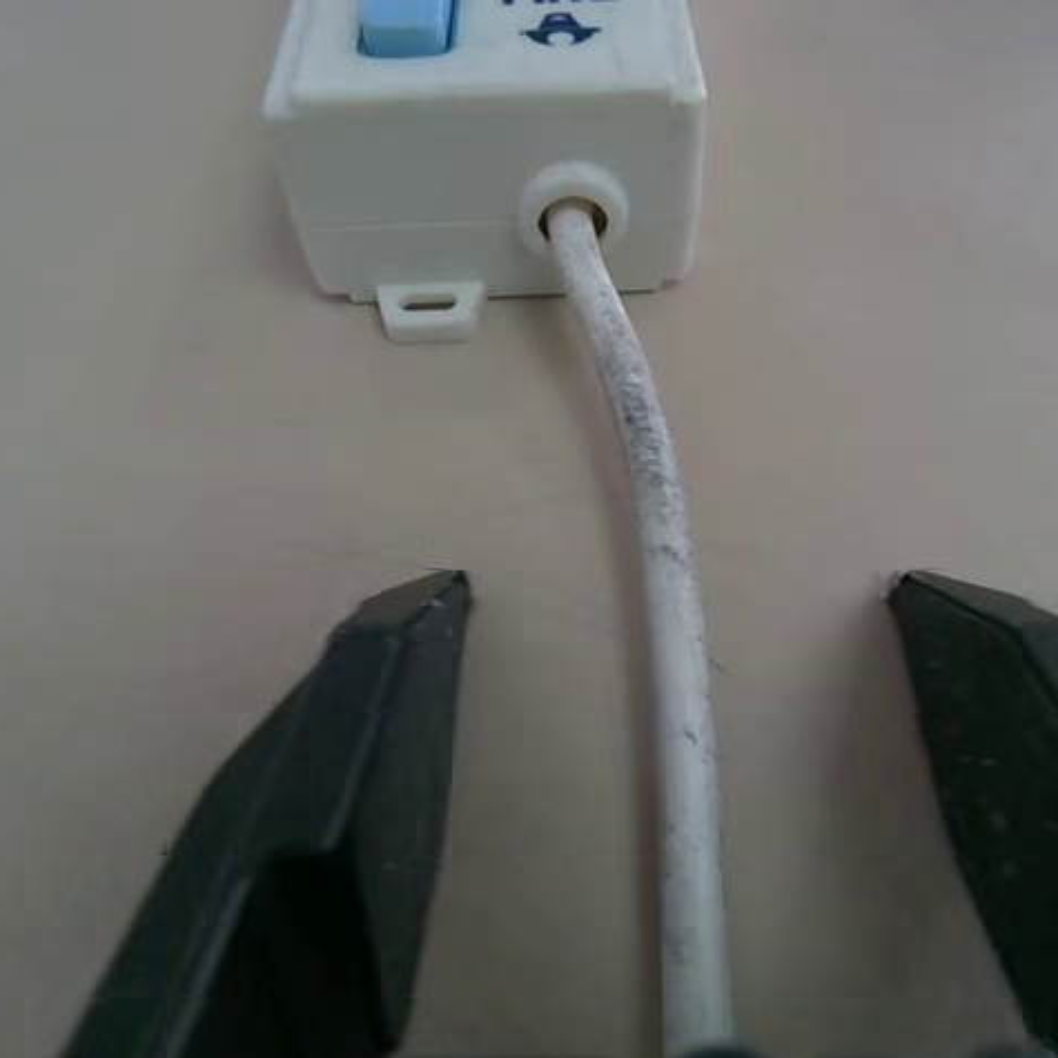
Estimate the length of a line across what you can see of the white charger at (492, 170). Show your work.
Real size ≈ 5.3 cm
Opposite edges: (281, 170), (700, 170)
Apparent size = 700 − 281 = 419 px
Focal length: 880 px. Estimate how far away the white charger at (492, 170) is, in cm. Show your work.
Depth = focal length × real size / apparent size = 880 × 5.3 / 419 = 11.1 cm
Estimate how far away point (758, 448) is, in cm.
11.2
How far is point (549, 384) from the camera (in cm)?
11.8
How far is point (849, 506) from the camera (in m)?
0.11
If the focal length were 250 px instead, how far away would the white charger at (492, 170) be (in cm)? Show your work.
Depth = focal length × real size / apparent size = 250 × 5.3 / 419 = 3.2 cm
